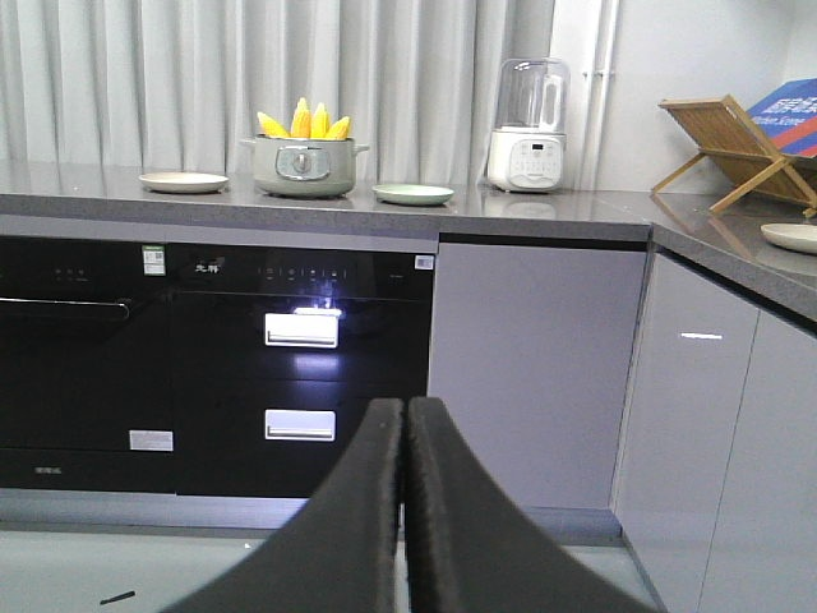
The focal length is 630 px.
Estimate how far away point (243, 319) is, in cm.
143.1
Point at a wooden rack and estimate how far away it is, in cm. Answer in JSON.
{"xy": [735, 153], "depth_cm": 165.9}
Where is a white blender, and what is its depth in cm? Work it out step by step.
Location: (529, 127)
Opposite edges: (494, 124), (565, 126)
Span in the image = √((565 − 494)² + (126 − 124)²) = 71 px
Physical span ≈ 21.5 cm
Distance = focal length × physical span / span in the image = 630 × 21.5 / 71 = 190.8 cm
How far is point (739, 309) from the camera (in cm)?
103.3
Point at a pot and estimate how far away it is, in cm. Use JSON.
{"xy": [303, 169], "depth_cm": 142.6}
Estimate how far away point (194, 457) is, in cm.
152.2
